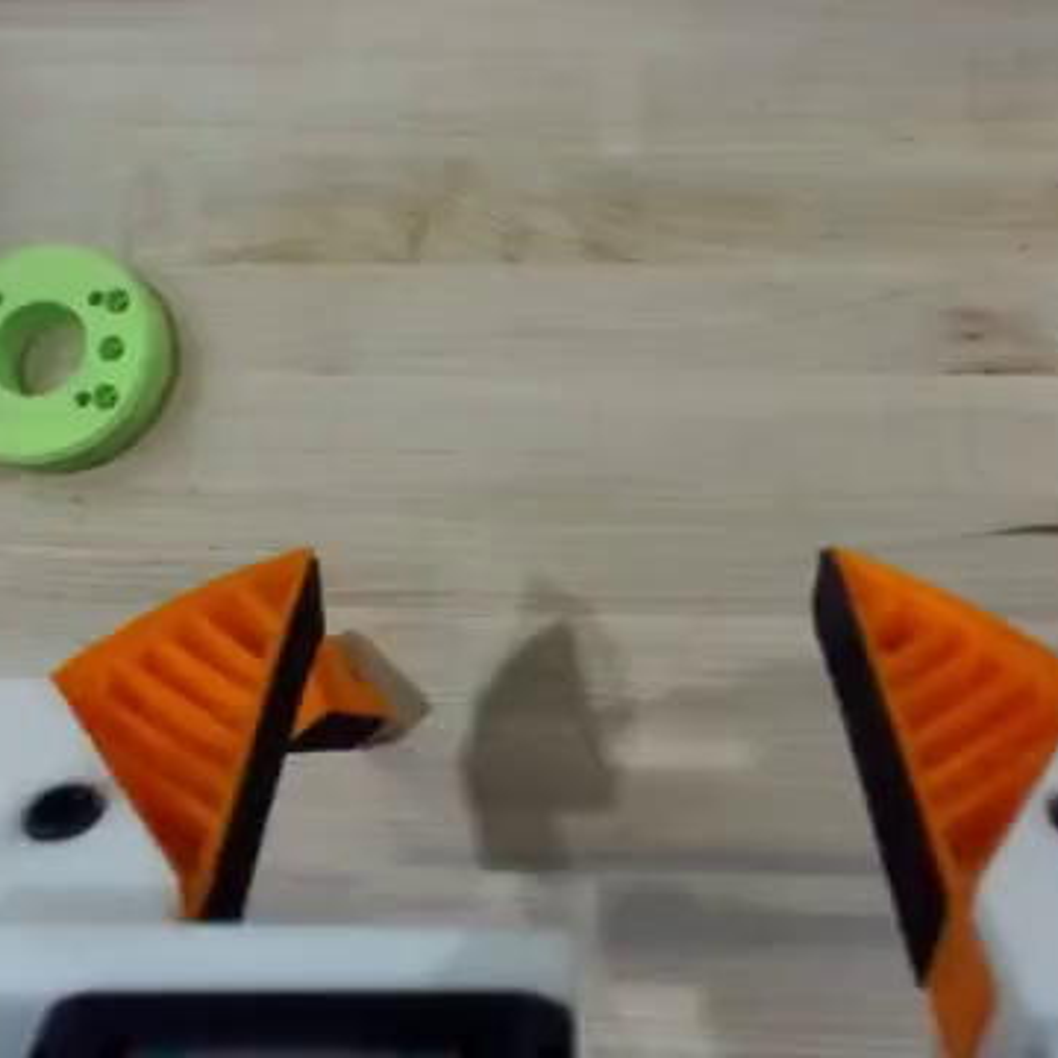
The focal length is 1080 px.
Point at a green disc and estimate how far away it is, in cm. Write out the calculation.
Location: (63, 427)
Opposite edges: (52, 248), (52, 468)
Size in the image = 468 - 248 = 220 px
Physical size: about 8.7 cm
Depth = focal length * physical size / size in the image = 1080 * 8.7 / 220 = 42.7 cm
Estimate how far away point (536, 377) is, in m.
0.412
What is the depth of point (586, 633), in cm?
39.1
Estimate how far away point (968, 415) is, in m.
0.397
